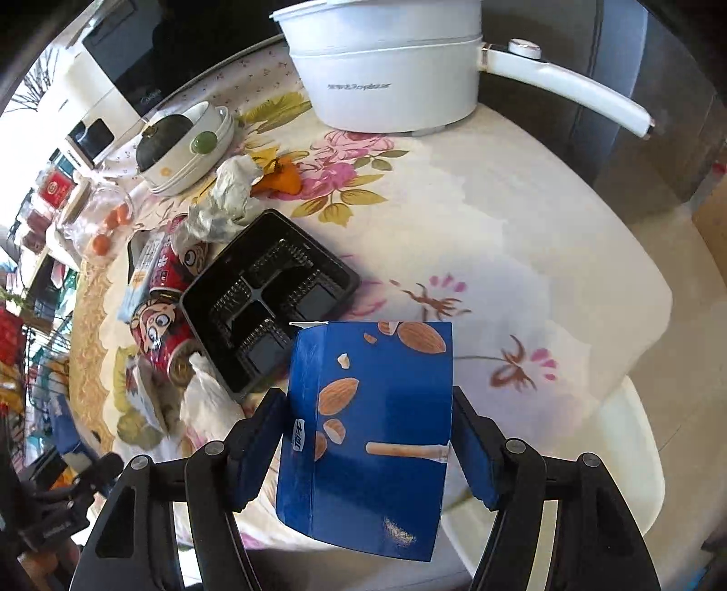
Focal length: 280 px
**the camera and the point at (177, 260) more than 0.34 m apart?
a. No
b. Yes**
a.

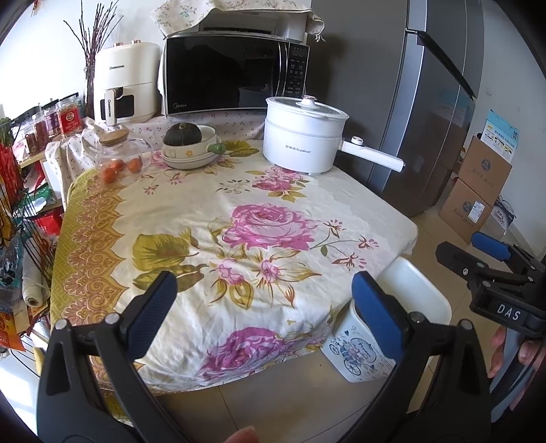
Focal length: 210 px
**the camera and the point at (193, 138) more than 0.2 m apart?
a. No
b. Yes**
b.

